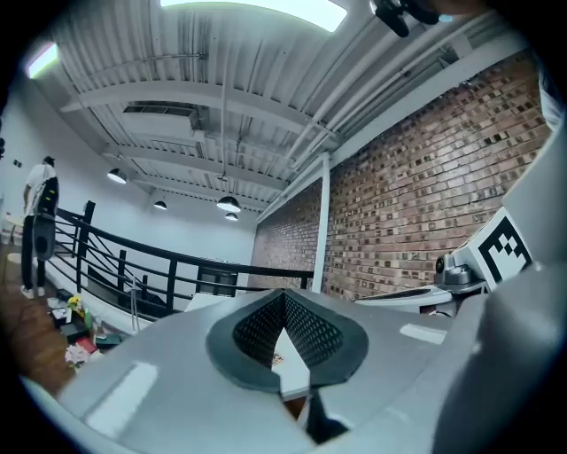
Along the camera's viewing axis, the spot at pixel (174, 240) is 4.53 m out.
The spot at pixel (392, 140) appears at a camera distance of 0.89 m.
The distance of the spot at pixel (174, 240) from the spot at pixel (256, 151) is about 4.90 m.
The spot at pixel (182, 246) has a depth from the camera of 4.64 m.
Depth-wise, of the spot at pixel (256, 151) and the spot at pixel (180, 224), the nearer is the spot at pixel (256, 151).
